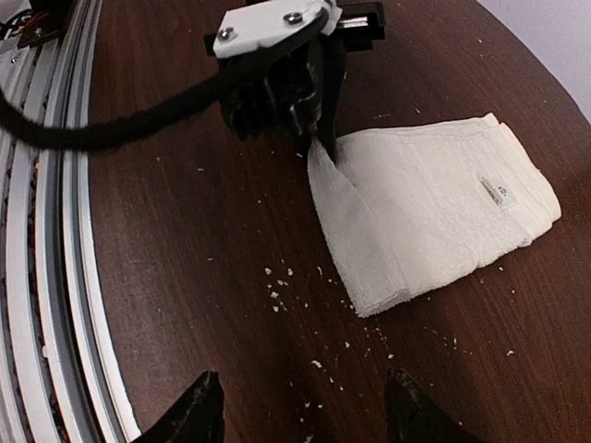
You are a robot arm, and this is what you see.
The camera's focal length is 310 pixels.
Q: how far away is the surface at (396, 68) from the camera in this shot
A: 29 centimeters
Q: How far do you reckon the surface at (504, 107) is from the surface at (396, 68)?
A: 15 centimeters
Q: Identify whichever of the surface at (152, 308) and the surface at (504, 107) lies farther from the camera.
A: the surface at (504, 107)
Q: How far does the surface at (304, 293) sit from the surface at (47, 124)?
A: 26 centimeters
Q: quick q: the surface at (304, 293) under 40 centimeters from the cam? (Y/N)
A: Y
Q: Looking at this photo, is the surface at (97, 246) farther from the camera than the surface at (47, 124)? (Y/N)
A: N
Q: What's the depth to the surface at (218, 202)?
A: 20 centimeters
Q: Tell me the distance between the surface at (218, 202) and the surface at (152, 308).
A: 8 centimeters
